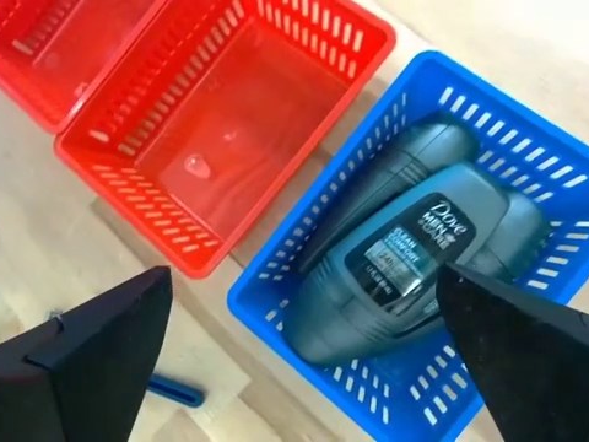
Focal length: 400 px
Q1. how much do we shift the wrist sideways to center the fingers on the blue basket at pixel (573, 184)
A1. Just about 12.8 cm right.

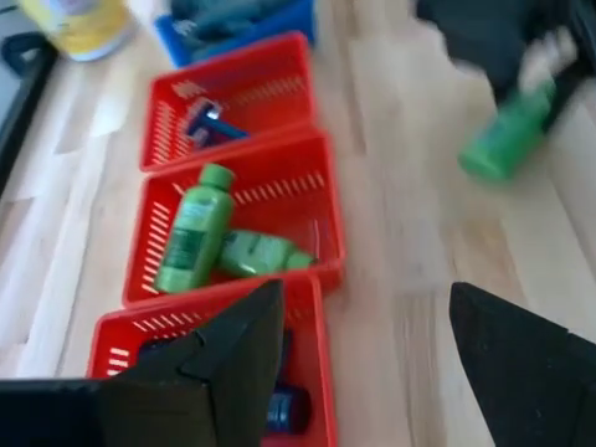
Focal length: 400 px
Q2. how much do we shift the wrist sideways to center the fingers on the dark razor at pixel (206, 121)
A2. Just about 13.1 cm left.

